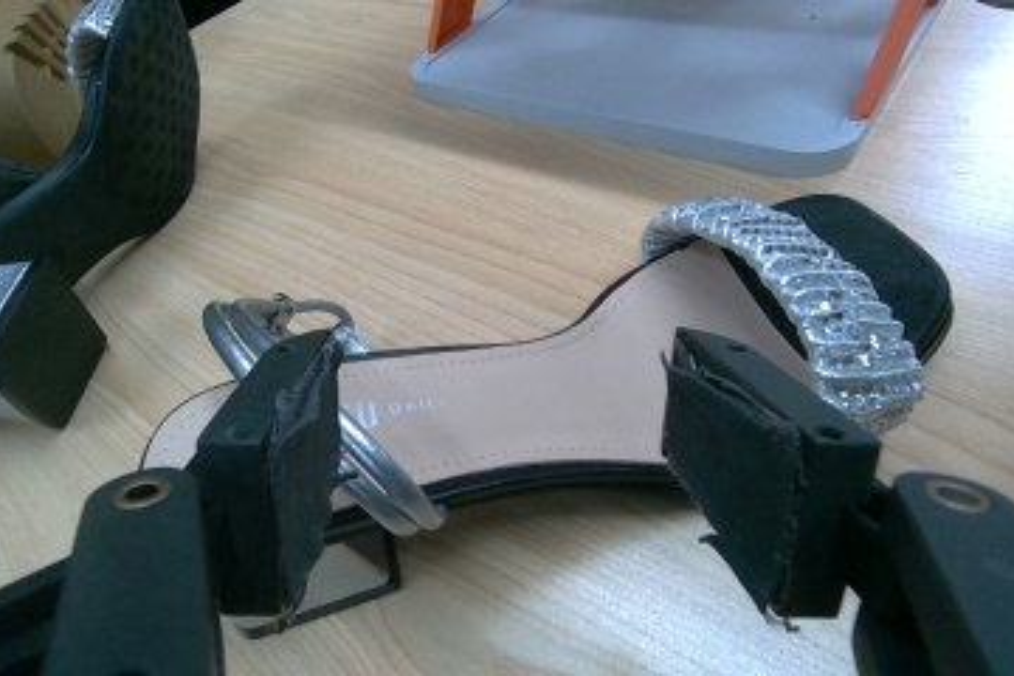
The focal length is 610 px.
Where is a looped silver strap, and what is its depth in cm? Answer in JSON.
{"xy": [863, 359], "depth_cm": 14.4}
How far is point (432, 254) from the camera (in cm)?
26.8
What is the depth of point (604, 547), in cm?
17.1
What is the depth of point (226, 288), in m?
0.28
